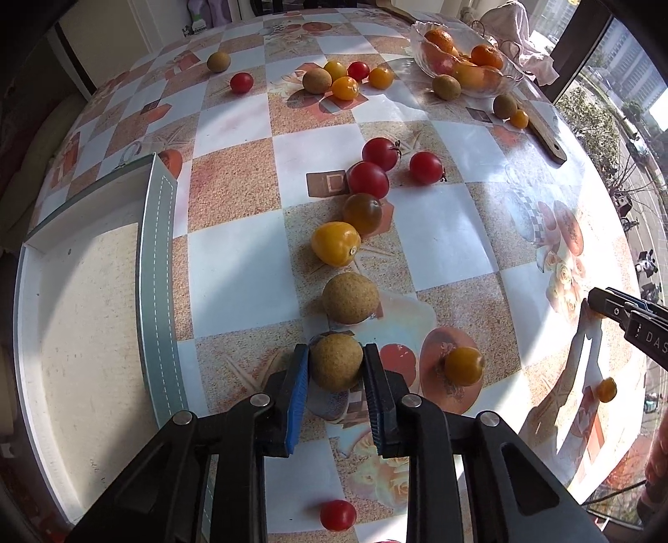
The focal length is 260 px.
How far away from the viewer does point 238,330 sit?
0.135 meters

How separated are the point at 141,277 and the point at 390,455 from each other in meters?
0.132

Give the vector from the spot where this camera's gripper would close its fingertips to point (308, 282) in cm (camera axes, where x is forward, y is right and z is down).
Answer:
(0.8, -1.5, -3.6)

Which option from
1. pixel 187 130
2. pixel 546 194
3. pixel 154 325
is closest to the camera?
pixel 154 325

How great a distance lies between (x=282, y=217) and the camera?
0.148 meters

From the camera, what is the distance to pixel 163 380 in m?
0.101

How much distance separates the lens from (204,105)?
0.594ft

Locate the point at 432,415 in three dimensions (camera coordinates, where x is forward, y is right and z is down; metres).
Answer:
(0.068, 0.030, 0.040)

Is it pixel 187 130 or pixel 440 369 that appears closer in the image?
pixel 440 369

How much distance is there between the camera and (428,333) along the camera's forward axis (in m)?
0.130

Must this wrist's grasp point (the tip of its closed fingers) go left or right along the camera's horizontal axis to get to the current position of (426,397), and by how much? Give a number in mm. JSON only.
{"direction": "right", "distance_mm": 48}

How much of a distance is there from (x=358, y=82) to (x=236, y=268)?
0.190m

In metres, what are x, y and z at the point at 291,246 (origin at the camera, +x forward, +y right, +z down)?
(0.144, -0.026, -0.022)

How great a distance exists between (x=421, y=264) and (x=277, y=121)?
0.496 ft

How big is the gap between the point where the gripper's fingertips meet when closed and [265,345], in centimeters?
3.8

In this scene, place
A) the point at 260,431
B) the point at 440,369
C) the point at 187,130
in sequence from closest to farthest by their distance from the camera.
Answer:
the point at 260,431 < the point at 440,369 < the point at 187,130

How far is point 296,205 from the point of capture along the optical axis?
149 mm

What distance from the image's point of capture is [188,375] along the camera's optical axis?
129mm

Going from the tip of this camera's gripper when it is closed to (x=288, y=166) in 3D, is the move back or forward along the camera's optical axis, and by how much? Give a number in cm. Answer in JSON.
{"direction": "forward", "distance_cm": 2.6}

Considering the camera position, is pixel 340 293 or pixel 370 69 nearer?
pixel 340 293

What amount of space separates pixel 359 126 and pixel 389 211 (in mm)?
75

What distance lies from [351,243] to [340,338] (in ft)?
0.151

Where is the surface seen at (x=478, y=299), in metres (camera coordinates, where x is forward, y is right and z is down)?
(0.132, 0.082, 0.008)

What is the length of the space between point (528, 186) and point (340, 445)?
21.9cm

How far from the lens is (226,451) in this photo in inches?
2.12

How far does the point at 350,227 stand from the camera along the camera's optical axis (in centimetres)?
12.7

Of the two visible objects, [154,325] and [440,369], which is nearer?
[154,325]
